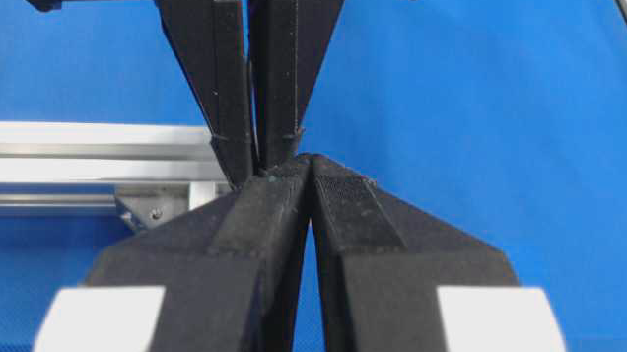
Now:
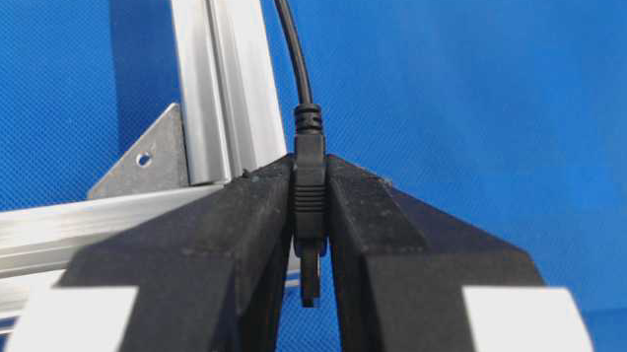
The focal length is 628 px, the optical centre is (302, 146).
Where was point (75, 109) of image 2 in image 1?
out of view
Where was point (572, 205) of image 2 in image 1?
out of view
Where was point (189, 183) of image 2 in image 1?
out of view
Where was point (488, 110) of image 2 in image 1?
out of view
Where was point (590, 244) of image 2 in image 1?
out of view
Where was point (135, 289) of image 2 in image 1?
on the gripper
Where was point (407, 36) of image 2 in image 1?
out of view
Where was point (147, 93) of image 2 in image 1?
out of view
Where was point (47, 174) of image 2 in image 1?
out of view
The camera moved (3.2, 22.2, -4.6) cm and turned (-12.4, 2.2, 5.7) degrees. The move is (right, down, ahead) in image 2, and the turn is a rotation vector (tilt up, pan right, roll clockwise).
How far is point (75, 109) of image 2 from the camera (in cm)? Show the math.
In image 1: out of view, so can't triangulate
Estimated depth ≈ 22.0 cm
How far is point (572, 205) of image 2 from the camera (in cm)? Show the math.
In image 1: out of view, so can't triangulate
Estimated depth ≈ 23.1 cm
